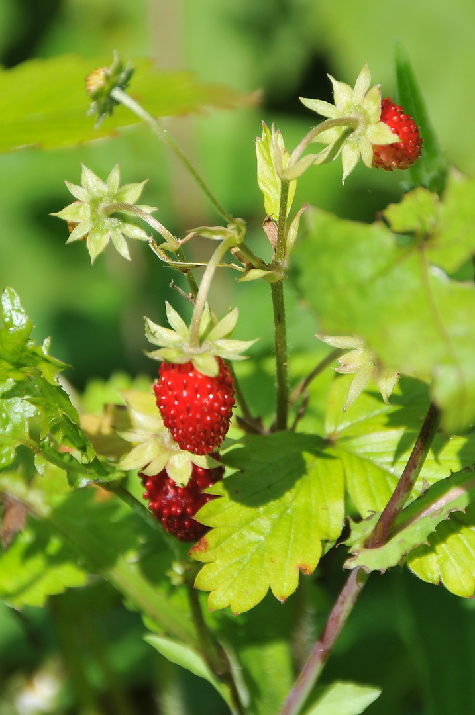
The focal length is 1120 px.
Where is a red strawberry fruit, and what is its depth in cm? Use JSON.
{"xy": [195, 404], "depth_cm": 13.7}
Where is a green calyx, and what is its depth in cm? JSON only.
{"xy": [352, 119], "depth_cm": 14.2}
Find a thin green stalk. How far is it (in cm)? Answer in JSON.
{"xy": [281, 314], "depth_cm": 14.8}
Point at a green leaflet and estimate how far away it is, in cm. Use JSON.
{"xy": [269, 518], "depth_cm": 15.4}
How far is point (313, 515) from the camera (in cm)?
15.4
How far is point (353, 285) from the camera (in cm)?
11.3
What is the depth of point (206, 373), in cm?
13.5
